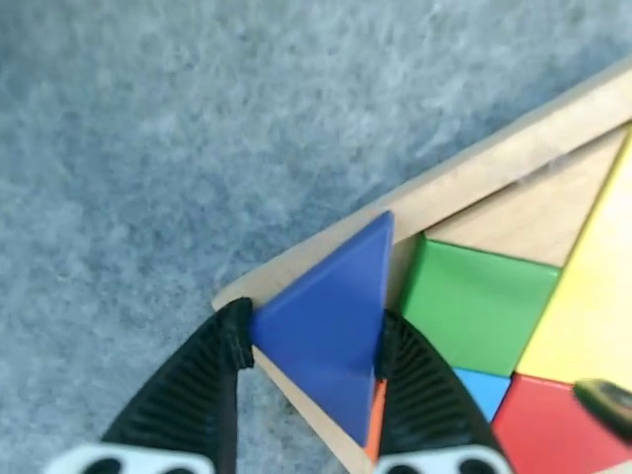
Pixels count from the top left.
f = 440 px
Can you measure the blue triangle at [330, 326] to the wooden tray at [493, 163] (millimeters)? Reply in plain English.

55 millimeters

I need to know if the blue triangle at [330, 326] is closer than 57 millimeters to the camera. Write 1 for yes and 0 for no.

0

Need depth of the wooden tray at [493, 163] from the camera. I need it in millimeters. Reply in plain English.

That's 103 millimeters.

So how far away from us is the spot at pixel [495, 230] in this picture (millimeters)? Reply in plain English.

It's 109 millimeters away.

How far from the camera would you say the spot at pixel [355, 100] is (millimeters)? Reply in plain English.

105 millimeters.

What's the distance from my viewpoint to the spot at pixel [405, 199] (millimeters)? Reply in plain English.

It's about 107 millimeters away.

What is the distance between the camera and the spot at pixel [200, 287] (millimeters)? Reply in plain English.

The spot at pixel [200, 287] sits about 127 millimeters away.

